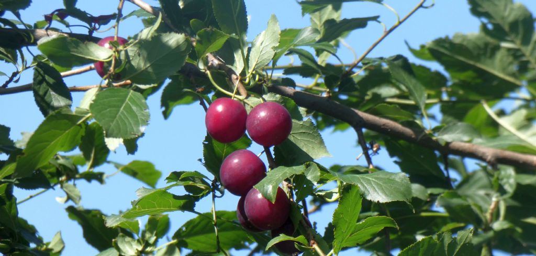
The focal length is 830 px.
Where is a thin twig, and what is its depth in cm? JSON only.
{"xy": [364, 146], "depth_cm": 58.0}
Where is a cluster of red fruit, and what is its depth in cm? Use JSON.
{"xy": [250, 165], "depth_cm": 45.2}
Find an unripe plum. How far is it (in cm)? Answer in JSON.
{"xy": [269, 124], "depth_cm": 44.9}
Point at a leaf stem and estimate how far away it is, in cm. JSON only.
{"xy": [220, 88], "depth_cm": 49.2}
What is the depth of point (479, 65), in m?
0.720
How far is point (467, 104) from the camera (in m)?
0.753
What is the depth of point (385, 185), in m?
0.458
